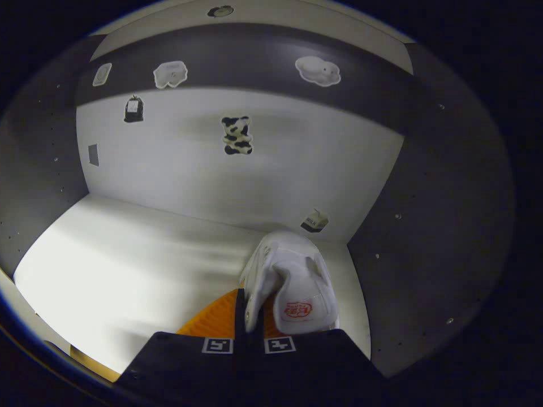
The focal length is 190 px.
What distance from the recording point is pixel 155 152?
19.1 centimetres

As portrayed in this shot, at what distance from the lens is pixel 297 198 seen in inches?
9.28

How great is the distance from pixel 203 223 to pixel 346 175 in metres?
0.21

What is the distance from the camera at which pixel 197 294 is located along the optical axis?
0.16 meters

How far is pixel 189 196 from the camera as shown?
0.766ft

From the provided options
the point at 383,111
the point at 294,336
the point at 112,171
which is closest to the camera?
the point at 294,336

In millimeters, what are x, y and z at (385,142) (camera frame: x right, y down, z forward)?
(146, -86, 183)

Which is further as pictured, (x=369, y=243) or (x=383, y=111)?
(x=369, y=243)

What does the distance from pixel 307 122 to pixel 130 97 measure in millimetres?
226

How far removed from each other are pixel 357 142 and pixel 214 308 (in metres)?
0.23

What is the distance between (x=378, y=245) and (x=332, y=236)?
8.7 cm

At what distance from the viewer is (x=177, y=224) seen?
0.24 m

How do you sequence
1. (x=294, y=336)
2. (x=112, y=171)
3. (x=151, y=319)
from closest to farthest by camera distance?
(x=294, y=336)
(x=151, y=319)
(x=112, y=171)

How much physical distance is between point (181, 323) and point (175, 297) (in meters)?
0.03

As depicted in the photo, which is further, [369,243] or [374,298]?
[369,243]

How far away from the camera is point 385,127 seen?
171 millimetres

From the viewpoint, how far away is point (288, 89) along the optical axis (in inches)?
6.07

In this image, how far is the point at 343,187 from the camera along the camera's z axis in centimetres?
22.4

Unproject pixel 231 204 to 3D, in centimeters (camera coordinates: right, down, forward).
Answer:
(-5.5, 0.2, 24.2)

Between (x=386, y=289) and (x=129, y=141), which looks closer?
(x=386, y=289)

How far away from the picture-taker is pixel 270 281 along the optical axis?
0.13m

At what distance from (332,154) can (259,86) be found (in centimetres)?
11.8

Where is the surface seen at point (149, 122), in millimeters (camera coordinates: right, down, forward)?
(-146, -117, 166)
